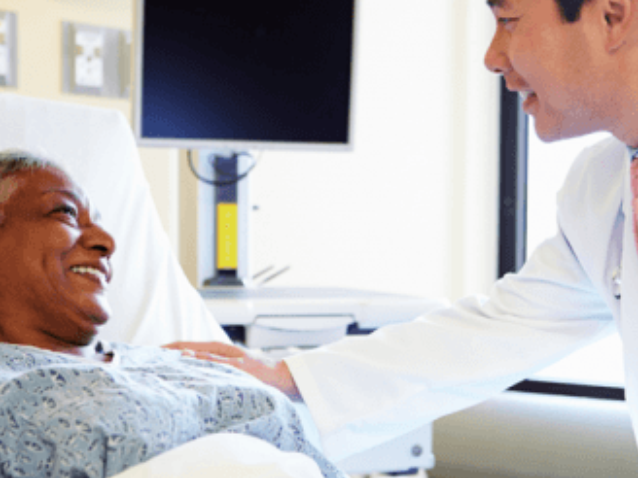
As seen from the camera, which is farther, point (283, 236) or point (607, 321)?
point (283, 236)

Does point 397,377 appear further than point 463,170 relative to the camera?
No

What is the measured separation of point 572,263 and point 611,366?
187cm

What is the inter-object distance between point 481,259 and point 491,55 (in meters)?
2.24

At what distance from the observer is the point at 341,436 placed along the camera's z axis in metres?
1.55

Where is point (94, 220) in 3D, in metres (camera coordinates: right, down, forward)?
(-0.35, -0.03, 1.54)

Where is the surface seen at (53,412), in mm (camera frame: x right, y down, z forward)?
(-310, 204, 1152)

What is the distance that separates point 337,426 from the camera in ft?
5.04

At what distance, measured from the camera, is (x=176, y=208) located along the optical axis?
2672 millimetres

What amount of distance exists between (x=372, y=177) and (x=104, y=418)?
2.15 meters

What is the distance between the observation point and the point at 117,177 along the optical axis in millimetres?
1866

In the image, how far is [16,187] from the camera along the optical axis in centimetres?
145

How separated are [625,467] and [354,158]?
1335 millimetres

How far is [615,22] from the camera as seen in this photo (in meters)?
1.20

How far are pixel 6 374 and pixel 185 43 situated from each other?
1122mm

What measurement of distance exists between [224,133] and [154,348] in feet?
2.73

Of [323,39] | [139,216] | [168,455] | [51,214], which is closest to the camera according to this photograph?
[168,455]

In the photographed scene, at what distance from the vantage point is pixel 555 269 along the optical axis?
1561 millimetres

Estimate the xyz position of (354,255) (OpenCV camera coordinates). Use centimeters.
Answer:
(12, 5, 318)

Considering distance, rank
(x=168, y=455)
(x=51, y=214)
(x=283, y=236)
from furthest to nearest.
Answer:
1. (x=283, y=236)
2. (x=51, y=214)
3. (x=168, y=455)

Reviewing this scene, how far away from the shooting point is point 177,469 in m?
1.08

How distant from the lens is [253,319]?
200 centimetres

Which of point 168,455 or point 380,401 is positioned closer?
point 168,455
